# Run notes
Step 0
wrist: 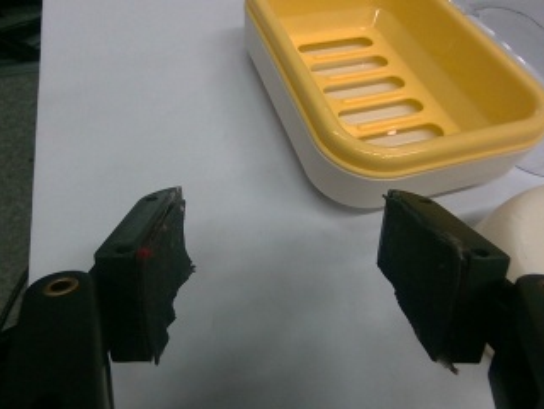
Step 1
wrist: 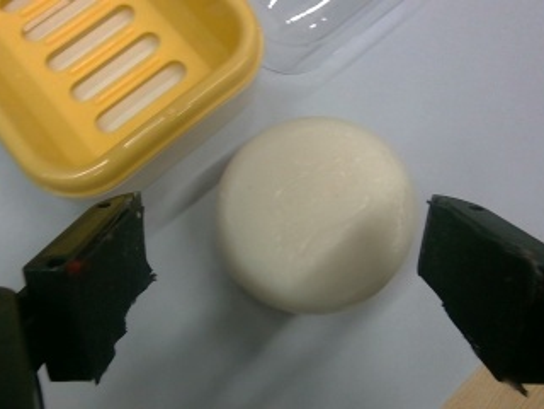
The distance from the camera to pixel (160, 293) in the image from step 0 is 3.1 inches.
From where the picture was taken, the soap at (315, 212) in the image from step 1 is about 4.5 inches away.
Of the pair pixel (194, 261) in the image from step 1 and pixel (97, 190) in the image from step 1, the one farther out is pixel (194, 261) in the image from step 1.
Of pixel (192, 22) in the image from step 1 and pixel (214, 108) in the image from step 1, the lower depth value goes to pixel (214, 108) in the image from step 1.
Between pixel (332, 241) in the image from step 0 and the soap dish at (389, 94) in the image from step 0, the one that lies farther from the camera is the soap dish at (389, 94) in the image from step 0.
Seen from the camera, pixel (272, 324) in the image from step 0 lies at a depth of 4.9 inches.
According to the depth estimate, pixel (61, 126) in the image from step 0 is 6.6 inches from the camera.
